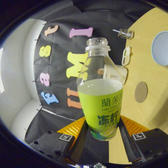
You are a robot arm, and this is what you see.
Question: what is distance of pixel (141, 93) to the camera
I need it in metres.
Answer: About 0.267m.

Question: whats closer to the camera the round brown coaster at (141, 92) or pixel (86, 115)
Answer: Pixel (86, 115) is the nearer one.

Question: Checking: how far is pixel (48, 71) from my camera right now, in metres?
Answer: Its depth is about 1.003m.

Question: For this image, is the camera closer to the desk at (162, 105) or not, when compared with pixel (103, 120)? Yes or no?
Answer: no

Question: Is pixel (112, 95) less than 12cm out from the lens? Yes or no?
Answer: yes

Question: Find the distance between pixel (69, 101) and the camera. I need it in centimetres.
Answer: The depth is 106.7cm.

